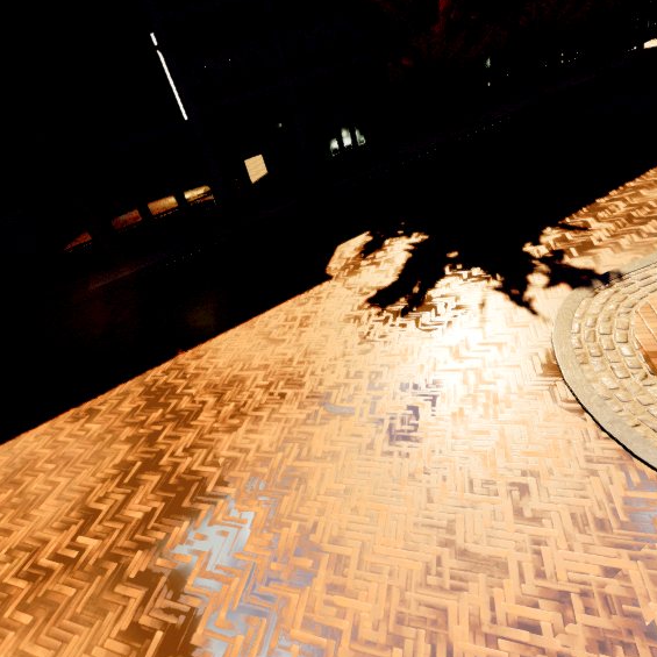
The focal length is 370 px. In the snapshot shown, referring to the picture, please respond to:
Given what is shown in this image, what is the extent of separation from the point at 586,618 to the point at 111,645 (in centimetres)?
429

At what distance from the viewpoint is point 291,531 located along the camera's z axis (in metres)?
4.11

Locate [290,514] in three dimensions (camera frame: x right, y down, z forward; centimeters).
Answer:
(-46, 215, 428)

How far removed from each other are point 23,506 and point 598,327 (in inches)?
348

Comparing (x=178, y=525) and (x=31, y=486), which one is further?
(x=31, y=486)

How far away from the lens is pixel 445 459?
4385 millimetres

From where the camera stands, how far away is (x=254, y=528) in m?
4.24

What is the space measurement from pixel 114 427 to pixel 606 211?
430 inches

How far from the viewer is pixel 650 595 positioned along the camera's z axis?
3.02m

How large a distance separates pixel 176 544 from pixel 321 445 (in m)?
2.06

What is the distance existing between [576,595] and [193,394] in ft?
18.9

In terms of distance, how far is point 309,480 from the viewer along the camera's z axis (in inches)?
181

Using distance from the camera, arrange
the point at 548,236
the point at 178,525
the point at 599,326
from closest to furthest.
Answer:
the point at 178,525
the point at 599,326
the point at 548,236

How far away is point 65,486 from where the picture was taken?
217 inches

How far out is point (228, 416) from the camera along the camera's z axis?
19.4ft

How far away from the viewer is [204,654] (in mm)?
3360

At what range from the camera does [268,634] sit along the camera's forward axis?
3.38 metres

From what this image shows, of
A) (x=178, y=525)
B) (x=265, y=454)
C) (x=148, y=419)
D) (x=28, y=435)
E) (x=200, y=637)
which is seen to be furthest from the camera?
(x=28, y=435)

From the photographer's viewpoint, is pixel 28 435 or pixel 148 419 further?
pixel 28 435

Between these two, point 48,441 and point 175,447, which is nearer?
point 175,447

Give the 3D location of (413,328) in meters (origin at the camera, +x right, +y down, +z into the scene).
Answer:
(1.47, 0.01, 6.62)

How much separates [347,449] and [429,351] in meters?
2.16

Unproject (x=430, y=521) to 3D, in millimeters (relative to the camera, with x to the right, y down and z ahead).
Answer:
(1036, 1982, 3859)
